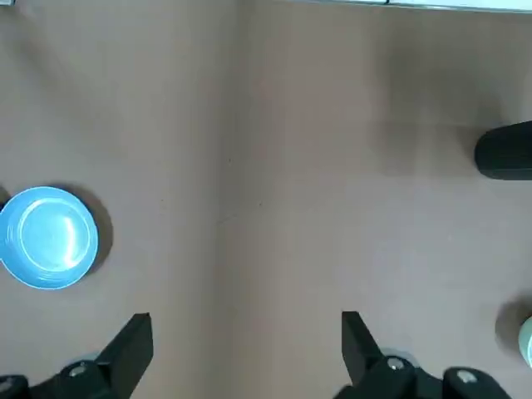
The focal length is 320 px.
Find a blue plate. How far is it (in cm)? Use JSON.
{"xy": [48, 249], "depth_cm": 63.6}
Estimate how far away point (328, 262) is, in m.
0.626
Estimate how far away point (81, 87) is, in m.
0.615
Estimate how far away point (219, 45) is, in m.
0.603
